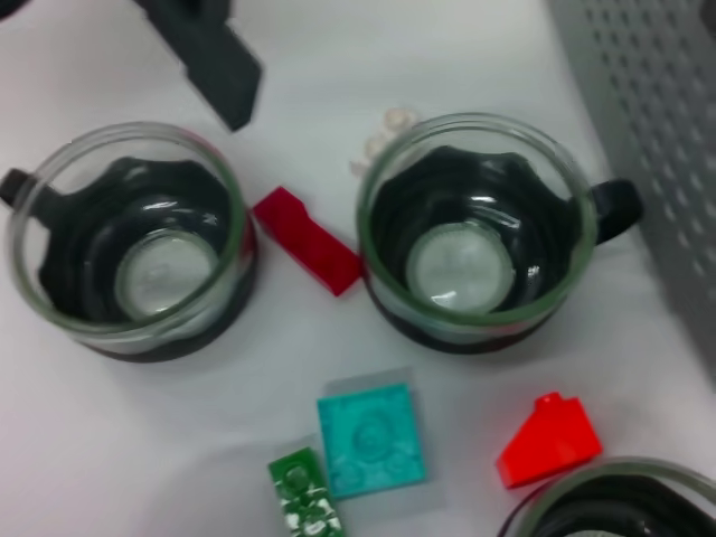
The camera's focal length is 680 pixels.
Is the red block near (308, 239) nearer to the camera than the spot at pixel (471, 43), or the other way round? red block near (308, 239)
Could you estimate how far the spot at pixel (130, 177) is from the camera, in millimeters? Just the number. 245
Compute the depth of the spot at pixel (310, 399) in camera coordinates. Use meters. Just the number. 0.25
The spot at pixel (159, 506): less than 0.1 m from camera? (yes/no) no
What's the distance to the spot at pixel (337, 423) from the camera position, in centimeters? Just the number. 24
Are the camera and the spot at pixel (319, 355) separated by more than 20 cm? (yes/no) yes
